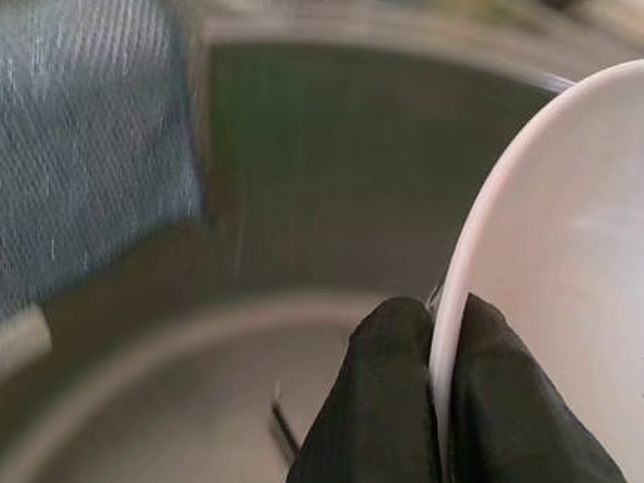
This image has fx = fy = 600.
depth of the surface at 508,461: 2.3 inches.
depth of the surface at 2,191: 8.9 inches.
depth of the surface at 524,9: 12.4 inches.
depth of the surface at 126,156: 10.1 inches.
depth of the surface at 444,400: 2.8 inches.
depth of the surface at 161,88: 9.9 inches.
